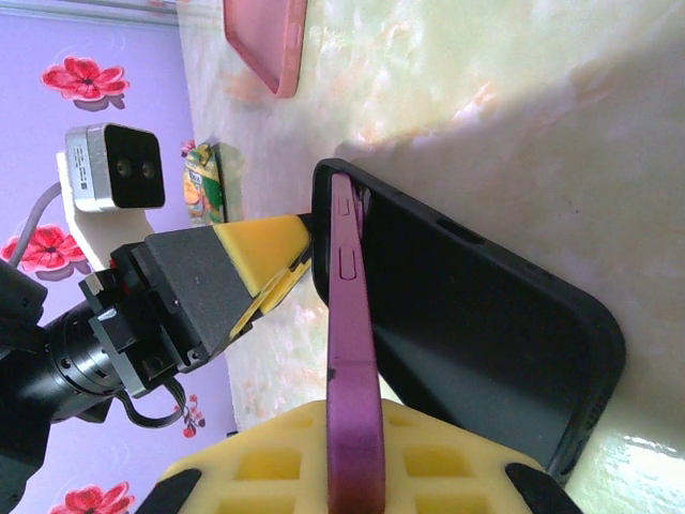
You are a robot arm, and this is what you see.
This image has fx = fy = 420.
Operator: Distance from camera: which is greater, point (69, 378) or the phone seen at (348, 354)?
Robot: It would be point (69, 378).
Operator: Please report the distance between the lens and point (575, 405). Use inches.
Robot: Close to 4 in.
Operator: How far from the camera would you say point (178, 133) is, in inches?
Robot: It's 28 in away.
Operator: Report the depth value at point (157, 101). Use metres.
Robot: Somewhere near 0.71 m.
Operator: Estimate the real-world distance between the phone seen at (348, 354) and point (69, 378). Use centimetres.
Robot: About 22 cm, straight-line.
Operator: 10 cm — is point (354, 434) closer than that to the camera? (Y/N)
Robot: Y
